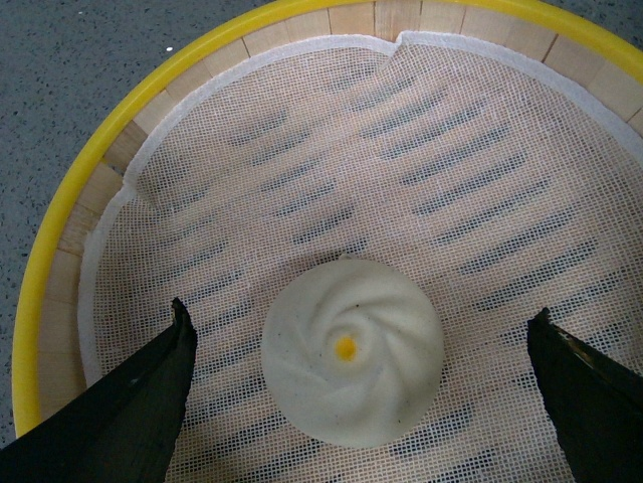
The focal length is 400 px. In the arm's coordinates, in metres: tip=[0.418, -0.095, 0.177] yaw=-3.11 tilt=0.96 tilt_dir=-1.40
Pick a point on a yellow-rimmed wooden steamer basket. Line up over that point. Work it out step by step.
Yellow-rimmed wooden steamer basket: pixel (584, 52)
Going straight down, the gripper lands at: (358, 337)
Gap right in the picture ≈ 0.076 m
Gap up in the picture ≈ 0.090 m
Picture right, in the arm's axes = (cos(yaw), sin(yaw)) = (cos(-3.11), sin(-3.11)) = (-1.000, -0.032)
Picture up, in the arm's axes = (-sin(yaw), cos(yaw)) = (0.032, -1.000)
Move = gap right × picture right + gap up × picture up = 0.076 × (-1.000, -0.032) + 0.090 × (0.032, -1.000) = (-0.073, -0.092) m
Goal = tip + move = (0.418, -0.095) + (-0.073, -0.092) = (0.345, -0.187) m
Length of the move = √((-0.073)² + (-0.092)²) = 0.117 m
Already lined up (within 0.02 m)? 0.117 ≥ 0.02, so no
